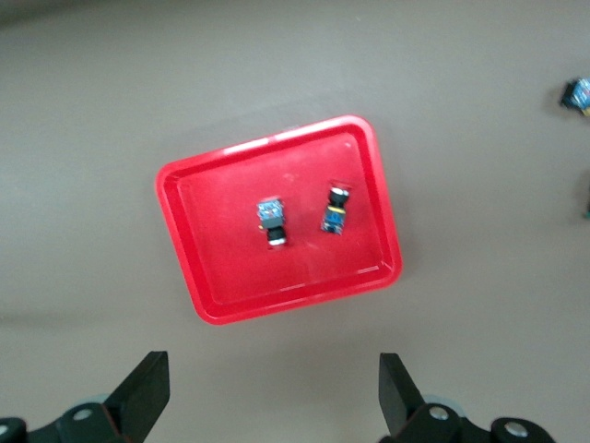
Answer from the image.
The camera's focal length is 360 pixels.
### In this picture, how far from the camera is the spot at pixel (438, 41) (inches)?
19.9

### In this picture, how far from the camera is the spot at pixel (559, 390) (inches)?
23.9

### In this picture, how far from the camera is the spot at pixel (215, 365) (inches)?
24.5

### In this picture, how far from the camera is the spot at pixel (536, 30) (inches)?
19.7

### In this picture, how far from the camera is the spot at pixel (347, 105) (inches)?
20.8

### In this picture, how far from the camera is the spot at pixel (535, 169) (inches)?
21.1

